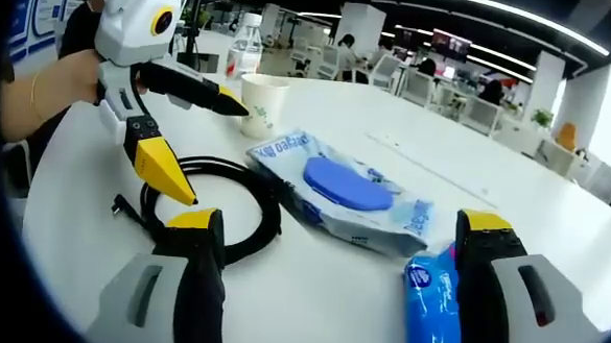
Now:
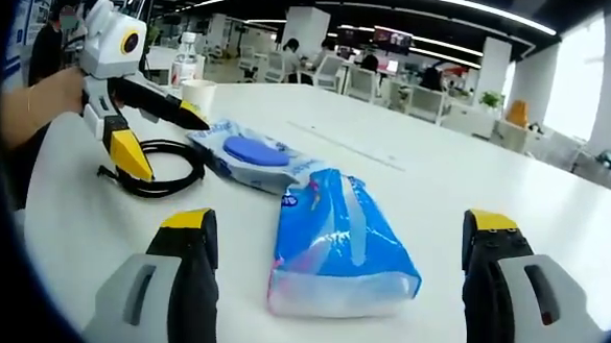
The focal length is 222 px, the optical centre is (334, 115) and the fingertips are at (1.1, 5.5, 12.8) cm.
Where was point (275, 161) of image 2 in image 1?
[378, 203]
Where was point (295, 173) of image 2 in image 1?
[418, 231]
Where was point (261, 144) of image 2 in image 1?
[351, 172]
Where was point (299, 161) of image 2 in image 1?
[404, 201]
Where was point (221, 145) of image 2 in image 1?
[301, 173]
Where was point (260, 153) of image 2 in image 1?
[358, 192]
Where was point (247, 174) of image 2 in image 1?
[347, 227]
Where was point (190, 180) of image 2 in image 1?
[265, 240]
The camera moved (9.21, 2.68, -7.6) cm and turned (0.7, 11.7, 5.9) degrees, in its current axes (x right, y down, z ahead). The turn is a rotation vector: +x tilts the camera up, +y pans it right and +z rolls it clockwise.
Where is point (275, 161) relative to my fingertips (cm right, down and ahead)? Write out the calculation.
In image 1: (378, 203)
Lens distortion: too large to triangulate
Depth ≈ 28.9 cm
Right of the camera ≈ -8.1 cm
Down from the camera ≈ 6.2 cm
Offset = (right, down, depth) − fingertips = (-8.1, 6.2, 28.9) − (1.1, 5.5, 12.8) = (-9.2, 0.7, 16.1) cm
Between the fingers? no
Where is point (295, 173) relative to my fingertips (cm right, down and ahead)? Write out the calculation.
In image 1: (418, 231)
Lens distortion: too large to triangulate
Depth ≈ 24.7 cm
Right of the camera ≈ -4.6 cm
Down from the camera ≈ 6.7 cm
Offset = (right, down, depth) − fingertips = (-4.6, 6.7, 24.7) − (1.1, 5.5, 12.8) = (-5.7, 1.2, 11.9) cm
Between the fingers? no
